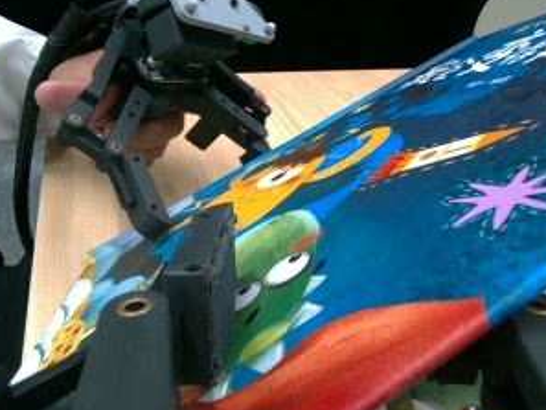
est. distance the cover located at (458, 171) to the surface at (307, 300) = 2 inches
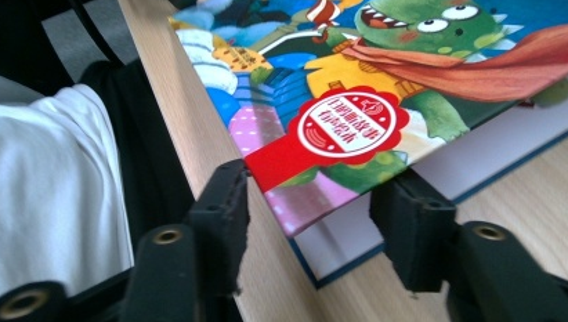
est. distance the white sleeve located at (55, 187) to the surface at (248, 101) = 7 inches
